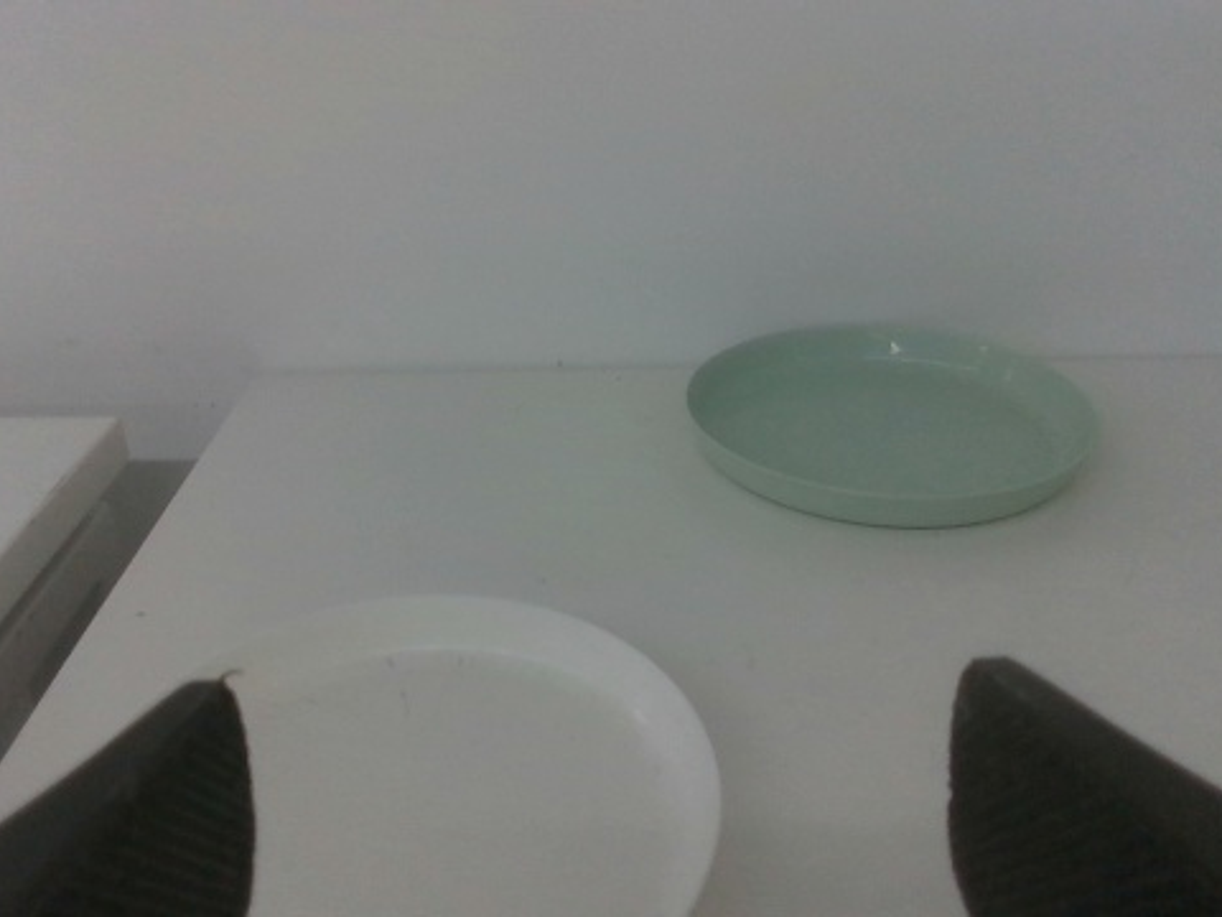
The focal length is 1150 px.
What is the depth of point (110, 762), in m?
0.096
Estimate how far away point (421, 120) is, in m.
0.578
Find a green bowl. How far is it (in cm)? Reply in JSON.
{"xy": [887, 424], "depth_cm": 56.1}
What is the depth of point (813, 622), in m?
0.426
